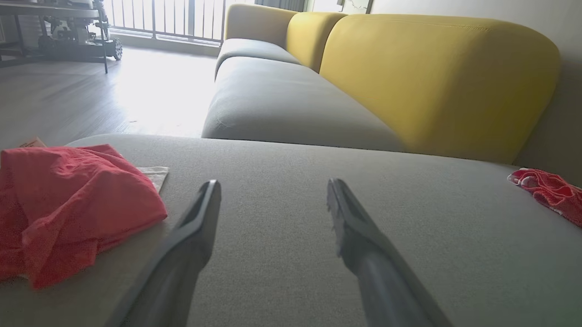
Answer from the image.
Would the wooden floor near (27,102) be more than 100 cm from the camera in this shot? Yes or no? yes
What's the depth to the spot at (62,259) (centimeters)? 20.7 cm, roughly.
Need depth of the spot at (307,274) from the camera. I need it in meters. I'd say 0.268 m.
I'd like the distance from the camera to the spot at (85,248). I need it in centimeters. 22.0 cm.
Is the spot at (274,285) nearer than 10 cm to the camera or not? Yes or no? no
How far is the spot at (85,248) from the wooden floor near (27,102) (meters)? Close to 1.699 m.
